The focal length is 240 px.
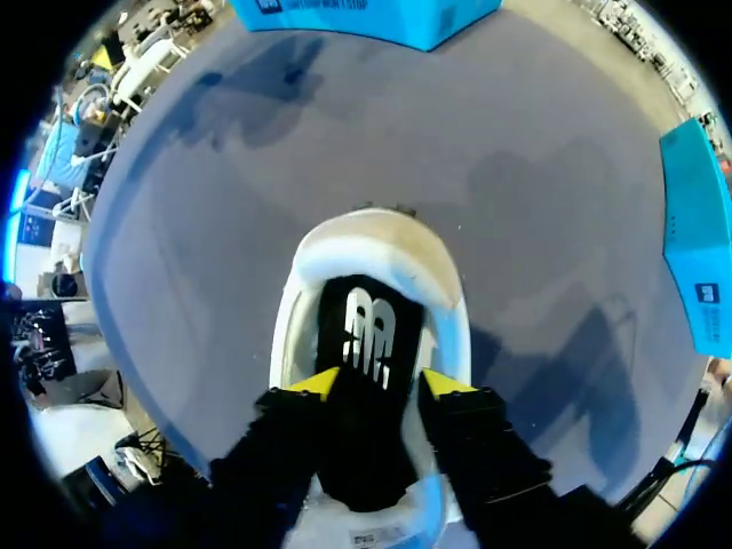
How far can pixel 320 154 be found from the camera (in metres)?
0.18

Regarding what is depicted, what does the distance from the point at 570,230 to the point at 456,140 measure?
0.13m

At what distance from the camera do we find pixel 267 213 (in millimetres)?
183

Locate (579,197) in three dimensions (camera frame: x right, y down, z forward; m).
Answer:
(0.192, -0.082, 0.165)

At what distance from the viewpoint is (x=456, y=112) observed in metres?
0.17

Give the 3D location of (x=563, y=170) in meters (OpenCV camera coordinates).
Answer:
(0.176, -0.107, 0.167)

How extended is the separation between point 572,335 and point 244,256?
0.30 metres

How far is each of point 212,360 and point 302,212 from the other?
0.555ft

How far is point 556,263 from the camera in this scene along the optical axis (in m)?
0.17

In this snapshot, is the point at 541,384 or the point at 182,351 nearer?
the point at 541,384

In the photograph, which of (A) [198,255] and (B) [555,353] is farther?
(A) [198,255]

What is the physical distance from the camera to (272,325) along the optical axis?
0.594ft

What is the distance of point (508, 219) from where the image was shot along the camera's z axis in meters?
0.17

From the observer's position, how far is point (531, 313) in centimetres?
16.8

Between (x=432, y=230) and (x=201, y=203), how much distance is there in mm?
229

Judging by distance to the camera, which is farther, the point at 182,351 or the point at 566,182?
the point at 182,351

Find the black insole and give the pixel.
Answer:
(370, 326)

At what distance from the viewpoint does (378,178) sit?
178 mm
